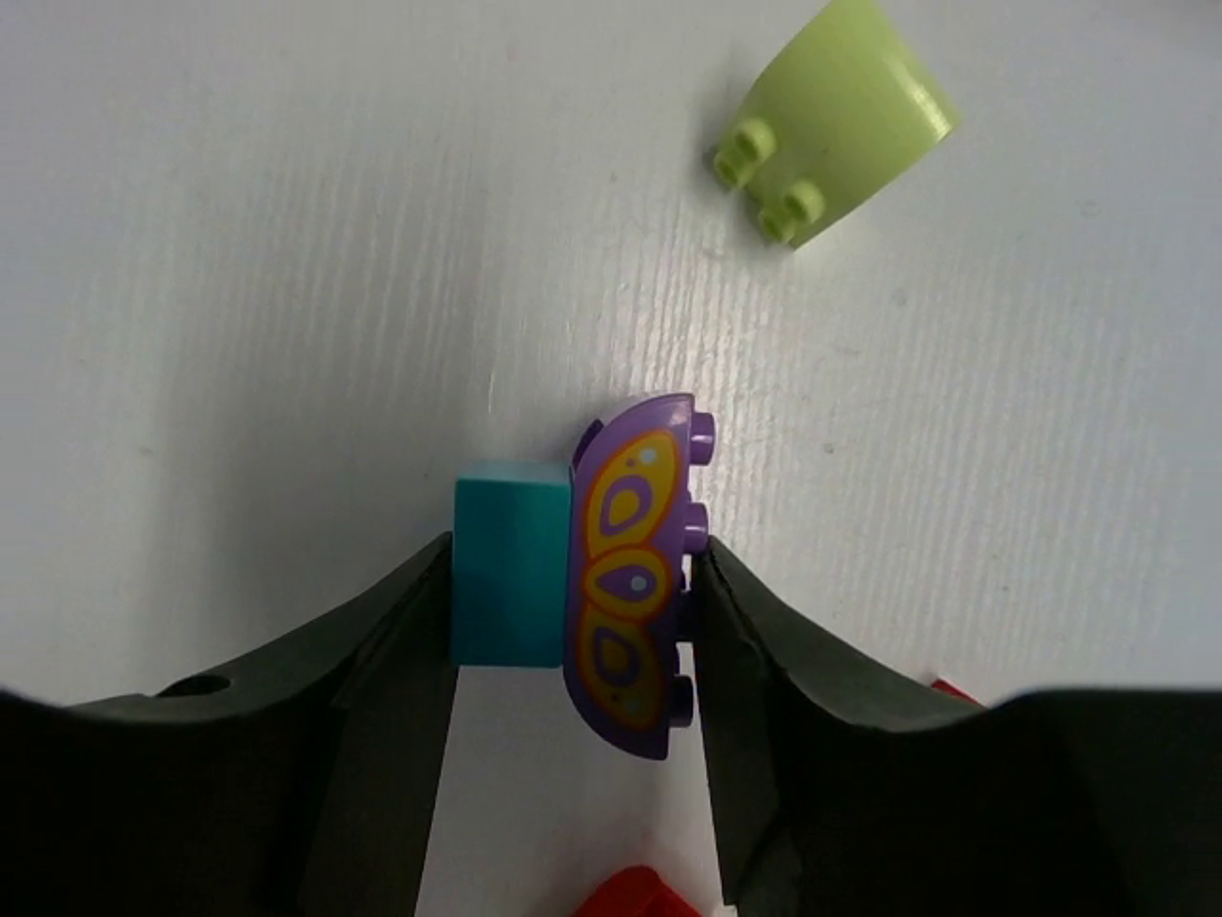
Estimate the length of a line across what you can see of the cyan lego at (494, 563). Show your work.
Physical size ≈ 1.9 cm
Edges: (453, 561), (568, 567)
Size in pixels = √((568 - 453)² + (567 - 561)²) = 115 px
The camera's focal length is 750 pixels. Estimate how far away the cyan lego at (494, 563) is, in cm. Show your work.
Distance from the camera = focal length · physical size / size in pixels = 750 · 1.9 / 115 = 12.4 cm
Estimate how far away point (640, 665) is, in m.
0.126
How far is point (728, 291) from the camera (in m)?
0.178
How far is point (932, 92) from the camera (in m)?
0.134
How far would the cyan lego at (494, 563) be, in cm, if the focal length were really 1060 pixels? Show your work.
Distance from the camera = focal length · physical size / size in pixels = 1060 · 1.9 / 115 = 17.5 cm
